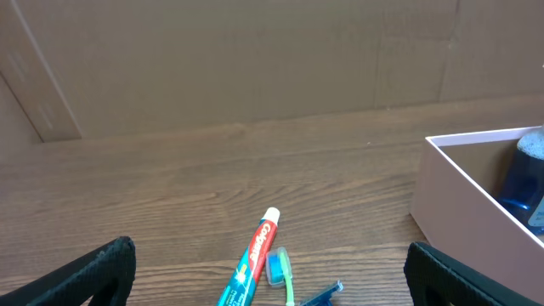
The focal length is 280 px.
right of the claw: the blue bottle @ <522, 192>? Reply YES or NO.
YES.
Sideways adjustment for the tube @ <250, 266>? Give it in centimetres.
2.2 to the left
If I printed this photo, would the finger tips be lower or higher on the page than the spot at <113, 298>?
Higher.
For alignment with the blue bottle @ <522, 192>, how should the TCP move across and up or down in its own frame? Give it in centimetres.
24.6 to the right, 8.0 down
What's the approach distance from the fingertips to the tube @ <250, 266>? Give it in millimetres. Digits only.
122
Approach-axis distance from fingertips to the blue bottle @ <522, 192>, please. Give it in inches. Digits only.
6.1
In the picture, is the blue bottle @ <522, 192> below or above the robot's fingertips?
Above.
